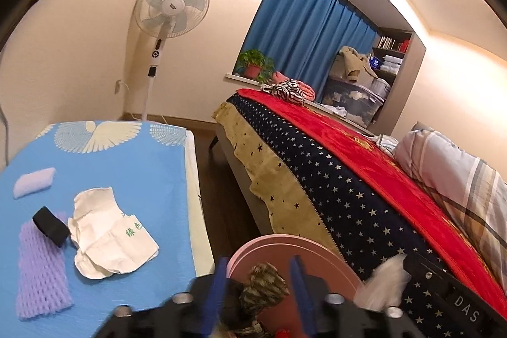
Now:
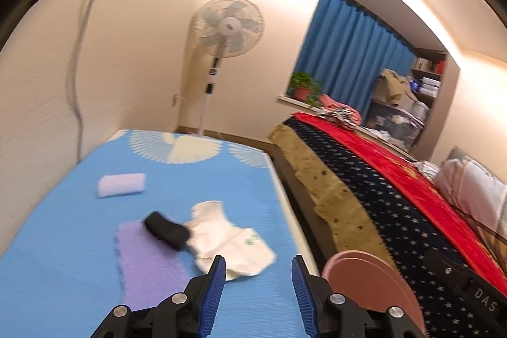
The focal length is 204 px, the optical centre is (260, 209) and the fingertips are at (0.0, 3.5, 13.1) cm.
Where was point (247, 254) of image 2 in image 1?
[126, 247]
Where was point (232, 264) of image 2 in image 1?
[106, 260]
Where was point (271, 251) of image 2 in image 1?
[153, 242]
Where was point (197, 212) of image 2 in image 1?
[78, 203]
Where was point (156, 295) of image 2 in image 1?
[39, 296]
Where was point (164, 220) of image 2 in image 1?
[49, 215]
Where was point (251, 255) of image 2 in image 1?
[130, 248]
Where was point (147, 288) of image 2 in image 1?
[34, 288]
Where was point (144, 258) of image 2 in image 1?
[35, 258]
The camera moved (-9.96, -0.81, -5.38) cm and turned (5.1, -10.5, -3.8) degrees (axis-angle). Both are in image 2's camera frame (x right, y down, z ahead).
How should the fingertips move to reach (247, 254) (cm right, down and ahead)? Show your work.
In image 1: (126, 247)
Lens distortion: too large to triangulate
Depth by eye ≈ 26.3 cm
Right of the camera = (x - centre x) · depth / focal length = (247 - 260) · 26.3 / 204 = -1.7 cm
Down from the camera = (y - centre y) · depth / focal length = (254 - 209) · 26.3 / 204 = 5.8 cm
From the fingertips = (right, down, depth) - fingertips = (-1.7, 5.8, 26.3) - (0.0, 3.5, 13.1) = (-1.7, 2.3, 13.2) cm
Between the fingers? no
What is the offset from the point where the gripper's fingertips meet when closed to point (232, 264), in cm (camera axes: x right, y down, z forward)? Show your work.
In image 1: (106, 260)
Lens distortion: too large to triangulate
Depth by eye ≈ 23.7 cm
Right of the camera ≈ -3.4 cm
Down from the camera ≈ 6.7 cm
From the fingertips = (right, down, depth) - fingertips = (-3.4, 6.7, 23.7) - (0.0, 3.5, 13.1) = (-3.4, 3.2, 10.6) cm
Between the fingers? no
